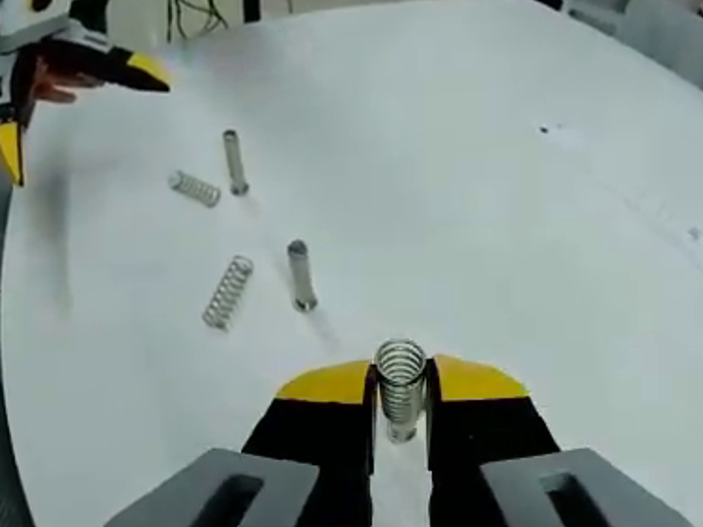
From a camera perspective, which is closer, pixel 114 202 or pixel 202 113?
pixel 114 202

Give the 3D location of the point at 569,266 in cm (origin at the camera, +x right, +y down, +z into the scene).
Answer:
(17.2, 0.8, 28.3)

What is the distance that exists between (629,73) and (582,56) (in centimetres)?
10.7

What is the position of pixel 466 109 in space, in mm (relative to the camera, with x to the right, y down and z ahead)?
(134, -178, 424)

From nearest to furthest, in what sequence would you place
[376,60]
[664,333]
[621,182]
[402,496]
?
[402,496]
[664,333]
[621,182]
[376,60]

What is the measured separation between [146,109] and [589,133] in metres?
0.55

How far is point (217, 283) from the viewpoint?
0.882 ft

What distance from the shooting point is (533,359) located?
0.24 meters

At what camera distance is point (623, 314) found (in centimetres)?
25.3

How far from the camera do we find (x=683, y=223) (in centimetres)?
31.4

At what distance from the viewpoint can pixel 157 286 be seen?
0.27m

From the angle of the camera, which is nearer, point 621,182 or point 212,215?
point 212,215

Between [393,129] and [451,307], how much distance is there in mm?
213

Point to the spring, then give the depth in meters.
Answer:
(402, 385), 0.123 meters

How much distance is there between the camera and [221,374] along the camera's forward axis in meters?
0.23

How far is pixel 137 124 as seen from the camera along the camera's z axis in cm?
38.8

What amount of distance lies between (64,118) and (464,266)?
20.17 inches

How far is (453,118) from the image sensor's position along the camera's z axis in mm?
410
